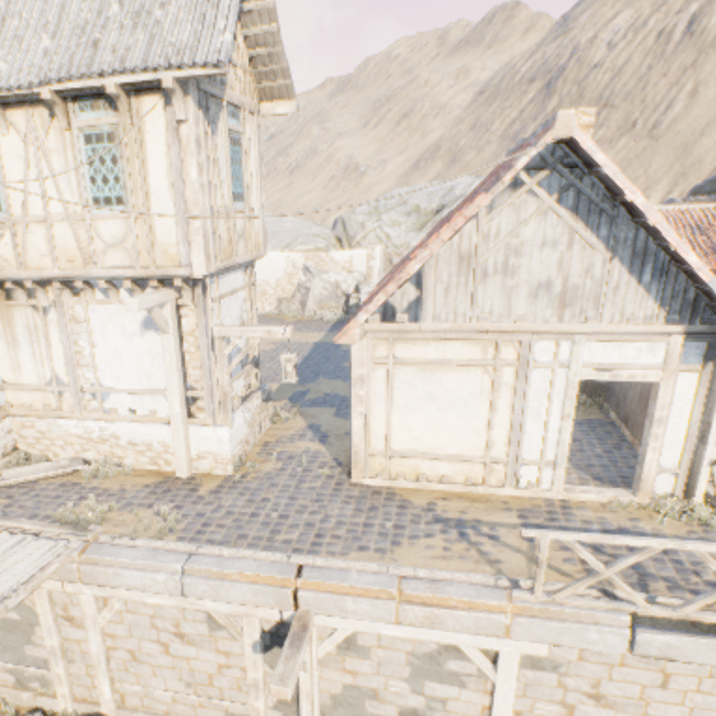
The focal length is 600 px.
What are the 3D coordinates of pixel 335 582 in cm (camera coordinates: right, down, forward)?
(-32, 316, 805)

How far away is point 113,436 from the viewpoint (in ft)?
39.1

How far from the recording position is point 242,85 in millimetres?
12756

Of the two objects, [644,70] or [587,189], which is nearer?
[587,189]

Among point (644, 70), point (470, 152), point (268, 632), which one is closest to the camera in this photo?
point (268, 632)

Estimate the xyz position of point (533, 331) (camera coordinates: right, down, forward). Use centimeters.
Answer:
(277, -33, 1035)

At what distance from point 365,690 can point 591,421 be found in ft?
30.1

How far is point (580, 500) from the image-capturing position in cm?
1099

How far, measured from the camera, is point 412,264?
9.55 m

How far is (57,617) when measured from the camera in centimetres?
891

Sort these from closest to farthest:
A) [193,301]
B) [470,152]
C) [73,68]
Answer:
1. [73,68]
2. [193,301]
3. [470,152]

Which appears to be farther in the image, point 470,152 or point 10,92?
point 470,152

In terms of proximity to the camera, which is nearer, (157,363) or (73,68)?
(73,68)

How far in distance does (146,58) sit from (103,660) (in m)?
9.58

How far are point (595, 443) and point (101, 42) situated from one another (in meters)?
12.1

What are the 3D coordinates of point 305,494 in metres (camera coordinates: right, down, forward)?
(-1.00, 2.60, 11.00)

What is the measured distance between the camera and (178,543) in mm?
9029

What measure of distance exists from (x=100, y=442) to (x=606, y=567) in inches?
380

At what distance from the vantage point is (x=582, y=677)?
310 inches

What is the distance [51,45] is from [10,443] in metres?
7.63

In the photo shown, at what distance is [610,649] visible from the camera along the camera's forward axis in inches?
299

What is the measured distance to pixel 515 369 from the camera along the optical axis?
35.0ft

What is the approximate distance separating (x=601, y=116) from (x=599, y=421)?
173 feet
